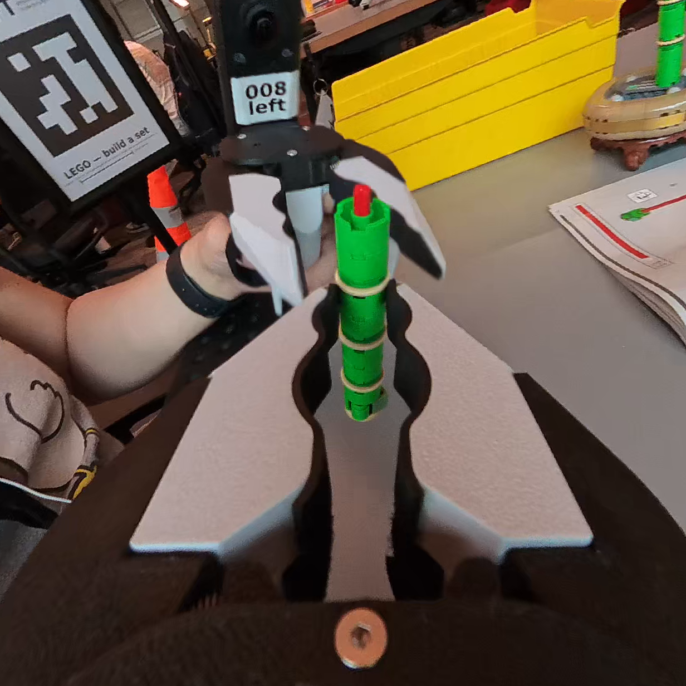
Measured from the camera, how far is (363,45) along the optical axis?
149.3cm

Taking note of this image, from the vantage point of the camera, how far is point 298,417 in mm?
86

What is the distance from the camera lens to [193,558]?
0.07m

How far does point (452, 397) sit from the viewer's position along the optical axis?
89 millimetres

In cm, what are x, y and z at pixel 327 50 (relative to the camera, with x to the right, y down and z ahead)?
(-5.4, -101.8, 152.1)

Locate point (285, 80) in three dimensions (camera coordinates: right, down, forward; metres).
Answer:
(-0.033, -0.151, 0.252)

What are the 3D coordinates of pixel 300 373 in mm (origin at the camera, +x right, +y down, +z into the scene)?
(-9, 6, 98)

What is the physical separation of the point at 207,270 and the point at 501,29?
1.662 ft

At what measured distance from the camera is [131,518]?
7.0cm

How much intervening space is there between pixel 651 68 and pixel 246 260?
1.267 feet

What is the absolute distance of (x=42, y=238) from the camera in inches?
81.95

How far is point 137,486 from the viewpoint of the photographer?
0.07 meters

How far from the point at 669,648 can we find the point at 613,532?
1.5 cm

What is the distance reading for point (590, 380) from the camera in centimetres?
23.0

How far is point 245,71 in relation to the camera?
24.0 cm

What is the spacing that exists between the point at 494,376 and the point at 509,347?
0.19 meters
